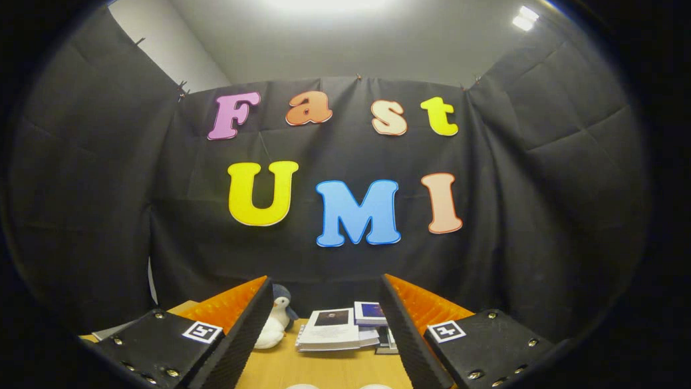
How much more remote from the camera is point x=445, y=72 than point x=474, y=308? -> 1.280 m.
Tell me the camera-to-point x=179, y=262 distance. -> 0.799 m.
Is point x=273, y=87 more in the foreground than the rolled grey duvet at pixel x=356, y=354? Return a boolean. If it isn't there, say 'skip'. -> skip
